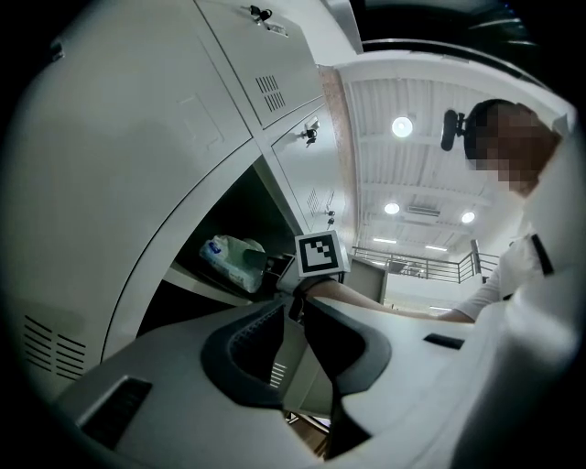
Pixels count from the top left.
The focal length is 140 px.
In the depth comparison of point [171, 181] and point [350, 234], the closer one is point [171, 181].
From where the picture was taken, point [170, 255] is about 11.5 cm away.
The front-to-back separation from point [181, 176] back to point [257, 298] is 21.3 cm.
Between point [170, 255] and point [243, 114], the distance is 20.8 cm.
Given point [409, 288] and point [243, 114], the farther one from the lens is point [409, 288].
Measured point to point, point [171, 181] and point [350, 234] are 435.1 cm apart.
